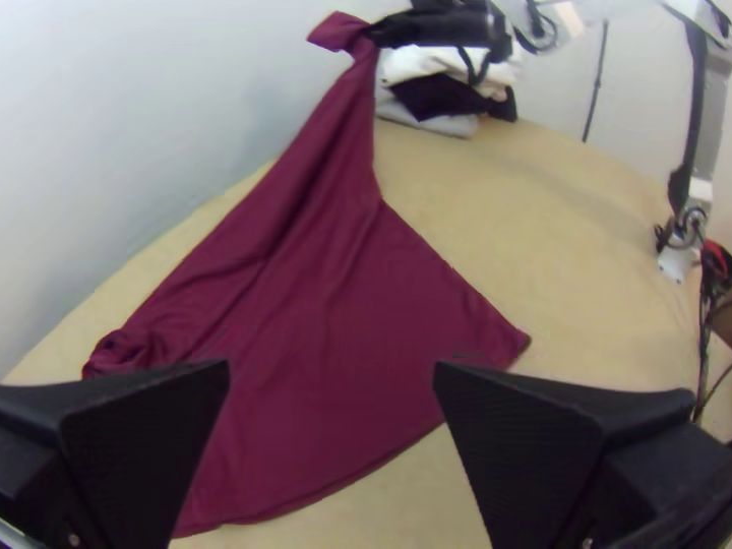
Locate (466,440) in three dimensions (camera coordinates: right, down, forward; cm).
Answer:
(2.8, 4.5, 8.6)

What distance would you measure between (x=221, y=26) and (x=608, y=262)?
0.751m

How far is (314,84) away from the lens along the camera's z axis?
741 millimetres

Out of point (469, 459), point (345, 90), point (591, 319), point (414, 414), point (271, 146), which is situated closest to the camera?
point (469, 459)

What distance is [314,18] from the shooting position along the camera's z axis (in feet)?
2.087

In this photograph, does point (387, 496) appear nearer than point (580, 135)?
Yes

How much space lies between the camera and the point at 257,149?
0.710m

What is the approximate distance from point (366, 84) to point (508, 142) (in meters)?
0.332

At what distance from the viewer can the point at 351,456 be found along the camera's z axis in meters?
0.278

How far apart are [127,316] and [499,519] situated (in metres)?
0.477

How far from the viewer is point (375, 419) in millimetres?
301

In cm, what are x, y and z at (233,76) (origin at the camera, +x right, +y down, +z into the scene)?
(-24.9, -39.0, 57.1)

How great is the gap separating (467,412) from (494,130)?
70.3cm

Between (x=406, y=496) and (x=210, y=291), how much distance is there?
31.8 cm

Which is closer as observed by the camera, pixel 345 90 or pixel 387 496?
pixel 387 496

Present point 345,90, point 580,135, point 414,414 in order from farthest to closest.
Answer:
point 580,135
point 345,90
point 414,414

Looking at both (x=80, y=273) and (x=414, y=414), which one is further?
(x=80, y=273)

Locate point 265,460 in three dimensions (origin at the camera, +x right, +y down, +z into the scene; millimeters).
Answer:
(-87, 167, 275)

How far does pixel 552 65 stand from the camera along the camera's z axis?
56.49 inches

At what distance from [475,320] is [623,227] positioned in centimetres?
34.4

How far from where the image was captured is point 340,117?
17.75 inches

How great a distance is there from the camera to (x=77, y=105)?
0.361 metres

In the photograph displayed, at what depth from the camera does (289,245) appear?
444 mm
